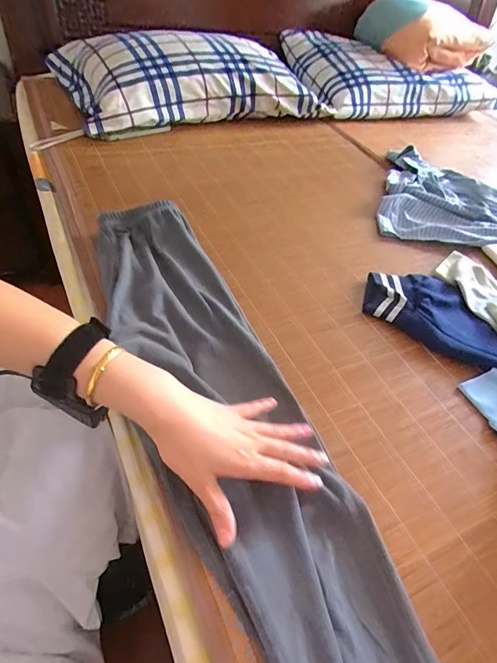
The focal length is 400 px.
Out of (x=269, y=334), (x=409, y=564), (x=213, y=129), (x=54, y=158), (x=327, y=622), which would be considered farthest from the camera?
(x=213, y=129)

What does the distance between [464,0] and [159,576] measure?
206.9cm

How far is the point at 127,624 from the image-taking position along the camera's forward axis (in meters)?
0.696

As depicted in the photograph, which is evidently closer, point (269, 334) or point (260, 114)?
point (269, 334)

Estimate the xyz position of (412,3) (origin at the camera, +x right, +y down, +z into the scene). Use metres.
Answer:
(0.475, -0.951, 1.156)

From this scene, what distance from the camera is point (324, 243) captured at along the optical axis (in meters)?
0.727

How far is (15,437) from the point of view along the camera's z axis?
43.4cm

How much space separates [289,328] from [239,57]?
79.6cm

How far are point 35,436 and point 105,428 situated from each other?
0.075 meters

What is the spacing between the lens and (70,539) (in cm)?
38.7

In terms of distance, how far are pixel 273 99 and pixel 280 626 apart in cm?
108.6

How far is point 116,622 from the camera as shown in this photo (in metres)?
0.694

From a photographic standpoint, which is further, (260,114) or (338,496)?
(260,114)

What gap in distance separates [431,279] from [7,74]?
1.162 metres

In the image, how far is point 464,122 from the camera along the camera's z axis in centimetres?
130.6

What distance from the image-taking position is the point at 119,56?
95.1cm

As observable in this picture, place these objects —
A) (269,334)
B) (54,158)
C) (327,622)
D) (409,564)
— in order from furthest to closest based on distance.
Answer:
1. (54,158)
2. (269,334)
3. (409,564)
4. (327,622)

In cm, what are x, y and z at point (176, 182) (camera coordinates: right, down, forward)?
(-15.8, -32.9, 88.2)

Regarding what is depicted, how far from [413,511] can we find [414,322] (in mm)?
271

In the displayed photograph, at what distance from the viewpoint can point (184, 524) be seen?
0.357 metres

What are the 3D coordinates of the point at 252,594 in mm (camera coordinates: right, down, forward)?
(3, 212, 322)

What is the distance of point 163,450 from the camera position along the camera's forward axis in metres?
0.336
